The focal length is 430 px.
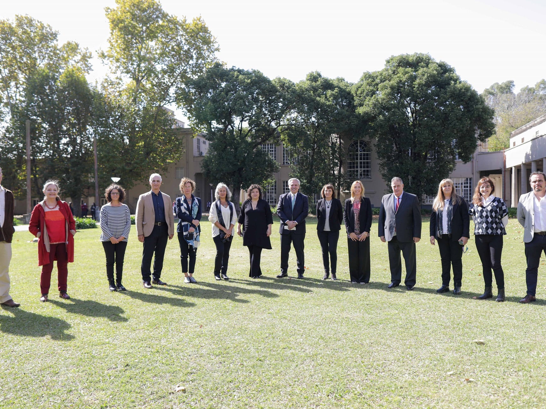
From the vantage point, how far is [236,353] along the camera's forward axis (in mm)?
4256

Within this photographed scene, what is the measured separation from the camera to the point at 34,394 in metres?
3.38

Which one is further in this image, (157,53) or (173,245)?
(157,53)

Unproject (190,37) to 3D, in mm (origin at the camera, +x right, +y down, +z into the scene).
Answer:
(-7621, -15467, 40050)

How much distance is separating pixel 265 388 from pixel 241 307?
8.61ft

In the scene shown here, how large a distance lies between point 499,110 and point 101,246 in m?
72.2

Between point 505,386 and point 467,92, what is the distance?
32442 millimetres

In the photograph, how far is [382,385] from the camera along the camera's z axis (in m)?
3.54

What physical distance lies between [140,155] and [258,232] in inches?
1291

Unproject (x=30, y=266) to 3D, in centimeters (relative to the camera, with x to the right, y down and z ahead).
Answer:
(-576, 147, 1027)

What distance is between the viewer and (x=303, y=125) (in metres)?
36.6

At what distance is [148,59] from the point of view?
3868cm

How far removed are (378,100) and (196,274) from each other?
28213 millimetres

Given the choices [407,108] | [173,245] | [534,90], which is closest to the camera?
[173,245]

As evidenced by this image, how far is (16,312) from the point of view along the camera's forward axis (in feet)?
19.3

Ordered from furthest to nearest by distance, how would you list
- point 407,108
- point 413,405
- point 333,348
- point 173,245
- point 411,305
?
point 407,108 → point 173,245 → point 411,305 → point 333,348 → point 413,405

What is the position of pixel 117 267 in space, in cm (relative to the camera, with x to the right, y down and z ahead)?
(-266, 107, 741)

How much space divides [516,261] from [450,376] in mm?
7811

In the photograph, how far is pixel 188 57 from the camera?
40267mm

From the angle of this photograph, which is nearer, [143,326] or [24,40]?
[143,326]

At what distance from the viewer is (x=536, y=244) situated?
20.5ft

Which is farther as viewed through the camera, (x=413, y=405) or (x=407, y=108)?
(x=407, y=108)

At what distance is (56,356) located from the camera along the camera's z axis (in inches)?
165
